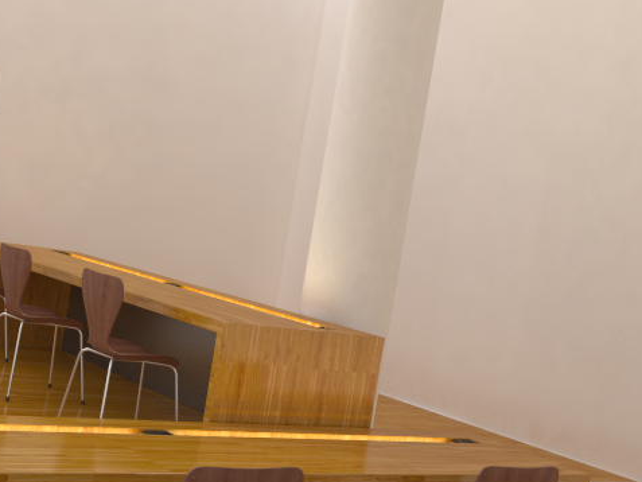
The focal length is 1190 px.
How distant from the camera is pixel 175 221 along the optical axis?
8.46 meters

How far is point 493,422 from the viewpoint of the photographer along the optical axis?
271 inches

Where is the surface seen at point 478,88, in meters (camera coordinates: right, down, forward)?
(0.98, -0.94, 7.39)

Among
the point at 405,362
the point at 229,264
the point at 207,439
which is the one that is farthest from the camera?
the point at 229,264

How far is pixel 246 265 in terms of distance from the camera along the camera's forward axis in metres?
8.80

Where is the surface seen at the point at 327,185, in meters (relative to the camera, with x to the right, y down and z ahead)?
(0.03, -0.25, 5.48)

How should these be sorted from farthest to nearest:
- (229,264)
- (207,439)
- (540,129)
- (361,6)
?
(229,264), (540,129), (361,6), (207,439)

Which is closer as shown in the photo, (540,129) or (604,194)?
(604,194)

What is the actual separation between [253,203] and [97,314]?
3912 millimetres

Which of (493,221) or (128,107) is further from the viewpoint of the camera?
(128,107)

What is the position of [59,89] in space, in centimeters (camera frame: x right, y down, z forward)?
(-165, -96, 791)

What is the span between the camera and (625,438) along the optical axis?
6050mm

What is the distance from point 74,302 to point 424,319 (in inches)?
84.5

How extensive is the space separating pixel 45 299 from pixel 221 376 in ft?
10.5

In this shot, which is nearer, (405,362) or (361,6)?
(361,6)

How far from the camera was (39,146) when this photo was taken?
788 cm

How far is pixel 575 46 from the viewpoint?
265 inches

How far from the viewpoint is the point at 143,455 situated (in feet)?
12.3

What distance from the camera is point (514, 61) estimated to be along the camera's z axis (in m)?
7.14

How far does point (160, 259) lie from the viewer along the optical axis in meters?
8.42

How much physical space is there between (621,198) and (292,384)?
2.46m

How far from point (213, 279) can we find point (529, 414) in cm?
288

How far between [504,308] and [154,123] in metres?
2.83
